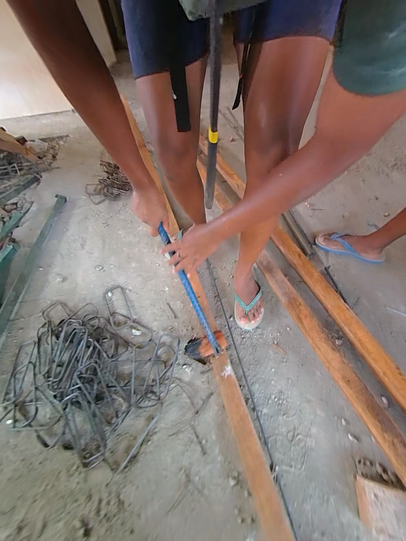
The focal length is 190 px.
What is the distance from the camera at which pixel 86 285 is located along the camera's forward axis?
873mm

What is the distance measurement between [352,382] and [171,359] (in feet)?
1.776

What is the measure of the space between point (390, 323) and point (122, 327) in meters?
1.004

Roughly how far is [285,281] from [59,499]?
0.913 m

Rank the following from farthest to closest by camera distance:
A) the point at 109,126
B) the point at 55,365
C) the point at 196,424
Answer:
the point at 55,365 → the point at 196,424 → the point at 109,126

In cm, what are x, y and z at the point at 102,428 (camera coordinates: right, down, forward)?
(-29.9, 47.0, 55.7)

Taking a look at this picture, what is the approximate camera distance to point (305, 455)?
0.509m

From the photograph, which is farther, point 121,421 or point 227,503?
point 121,421

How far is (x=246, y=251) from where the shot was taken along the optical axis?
62.6cm

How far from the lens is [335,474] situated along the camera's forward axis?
486mm

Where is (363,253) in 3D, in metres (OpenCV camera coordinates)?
(0.680, -0.071, 0.794)

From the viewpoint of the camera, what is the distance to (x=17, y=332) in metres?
0.766

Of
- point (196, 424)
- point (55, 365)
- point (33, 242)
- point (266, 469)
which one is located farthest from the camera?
point (33, 242)

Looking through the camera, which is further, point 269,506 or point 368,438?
point 368,438

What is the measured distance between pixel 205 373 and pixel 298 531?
392mm

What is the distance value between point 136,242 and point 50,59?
76.7 centimetres

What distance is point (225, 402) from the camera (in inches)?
21.47

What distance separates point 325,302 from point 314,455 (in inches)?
17.16

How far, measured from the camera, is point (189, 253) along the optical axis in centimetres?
50.5

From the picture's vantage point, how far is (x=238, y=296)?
0.715 meters

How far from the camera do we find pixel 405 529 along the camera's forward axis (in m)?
0.402

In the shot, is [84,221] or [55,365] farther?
[84,221]

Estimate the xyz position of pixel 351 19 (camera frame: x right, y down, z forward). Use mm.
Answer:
(122, -206, 153)
